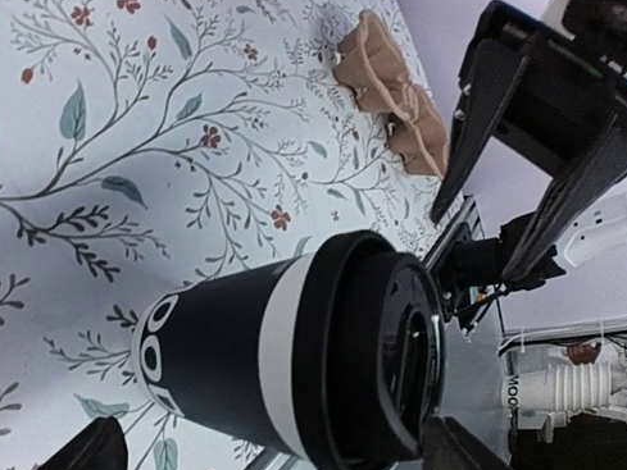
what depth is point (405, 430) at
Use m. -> 0.117
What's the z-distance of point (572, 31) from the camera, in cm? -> 13.2
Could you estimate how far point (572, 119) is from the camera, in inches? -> 6.7
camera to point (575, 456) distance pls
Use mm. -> 3325
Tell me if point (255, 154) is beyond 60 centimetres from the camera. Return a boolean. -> False
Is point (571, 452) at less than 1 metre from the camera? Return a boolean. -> False
